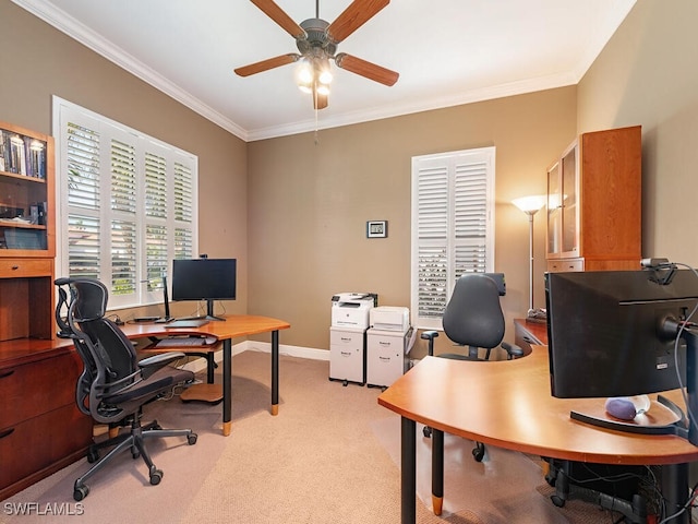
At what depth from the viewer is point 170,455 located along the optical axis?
6.87 ft

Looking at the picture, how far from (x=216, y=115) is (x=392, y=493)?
425 centimetres

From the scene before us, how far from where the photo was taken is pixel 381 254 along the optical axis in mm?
3762

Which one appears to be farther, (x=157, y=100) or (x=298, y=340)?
(x=298, y=340)

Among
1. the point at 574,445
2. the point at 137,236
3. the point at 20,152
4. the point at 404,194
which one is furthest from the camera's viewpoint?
the point at 404,194

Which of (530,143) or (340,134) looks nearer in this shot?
(530,143)

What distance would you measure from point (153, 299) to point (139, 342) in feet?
1.50

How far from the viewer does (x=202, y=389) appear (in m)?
3.05

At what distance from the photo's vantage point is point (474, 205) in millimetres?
3342

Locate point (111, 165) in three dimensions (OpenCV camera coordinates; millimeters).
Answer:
(-2150, -875, 2770)

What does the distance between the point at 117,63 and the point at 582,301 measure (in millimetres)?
3832

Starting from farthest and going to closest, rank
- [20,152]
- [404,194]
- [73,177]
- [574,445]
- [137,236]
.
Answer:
[404,194]
[137,236]
[73,177]
[20,152]
[574,445]

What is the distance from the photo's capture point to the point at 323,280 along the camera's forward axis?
406 cm

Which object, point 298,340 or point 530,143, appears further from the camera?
point 298,340

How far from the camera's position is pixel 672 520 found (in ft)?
3.24

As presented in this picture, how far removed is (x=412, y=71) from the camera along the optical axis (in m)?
2.94

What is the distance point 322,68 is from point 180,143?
87.5 inches

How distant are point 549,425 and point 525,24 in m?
2.81

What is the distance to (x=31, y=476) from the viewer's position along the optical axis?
1.79 meters

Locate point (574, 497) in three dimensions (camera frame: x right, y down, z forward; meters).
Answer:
(1.26, 1.32, 1.71)

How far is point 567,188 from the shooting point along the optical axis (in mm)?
2270

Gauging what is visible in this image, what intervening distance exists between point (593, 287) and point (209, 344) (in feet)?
7.79

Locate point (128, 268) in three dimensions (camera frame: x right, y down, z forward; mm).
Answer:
(-2111, 57, 2920)
